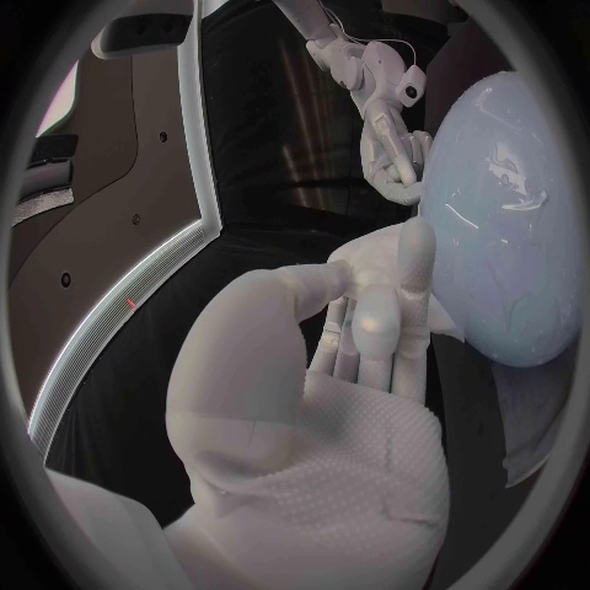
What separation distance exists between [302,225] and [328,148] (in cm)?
49.9

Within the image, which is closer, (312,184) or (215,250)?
(312,184)

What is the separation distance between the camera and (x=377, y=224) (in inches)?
39.39

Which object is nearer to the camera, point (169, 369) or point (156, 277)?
point (169, 369)

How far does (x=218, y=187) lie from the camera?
4.381 feet

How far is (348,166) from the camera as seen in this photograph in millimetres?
889

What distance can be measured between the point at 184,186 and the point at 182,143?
0.279 meters

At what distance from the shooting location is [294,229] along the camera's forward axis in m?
1.292

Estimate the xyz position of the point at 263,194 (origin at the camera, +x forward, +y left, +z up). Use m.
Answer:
(1.223, 0.263, 0.639)

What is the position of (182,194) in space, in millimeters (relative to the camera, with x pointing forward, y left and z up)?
(1066, 914, 645)

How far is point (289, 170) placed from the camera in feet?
3.411

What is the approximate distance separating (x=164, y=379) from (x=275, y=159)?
4.179 ft

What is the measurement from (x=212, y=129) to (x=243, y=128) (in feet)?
1.141

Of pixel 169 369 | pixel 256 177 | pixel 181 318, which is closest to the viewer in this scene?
pixel 169 369

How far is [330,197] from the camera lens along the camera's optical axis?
104.3 cm

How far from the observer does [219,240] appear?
60.01 inches

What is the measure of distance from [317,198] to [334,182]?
154 mm

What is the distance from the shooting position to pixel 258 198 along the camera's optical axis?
1.254 metres

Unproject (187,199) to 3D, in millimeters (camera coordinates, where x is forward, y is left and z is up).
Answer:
(1121, 899, 631)

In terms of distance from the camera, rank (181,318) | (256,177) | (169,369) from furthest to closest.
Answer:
(256,177)
(181,318)
(169,369)

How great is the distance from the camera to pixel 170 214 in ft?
3.389

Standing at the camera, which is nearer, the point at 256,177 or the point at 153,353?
the point at 153,353

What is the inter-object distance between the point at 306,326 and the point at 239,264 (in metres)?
0.690
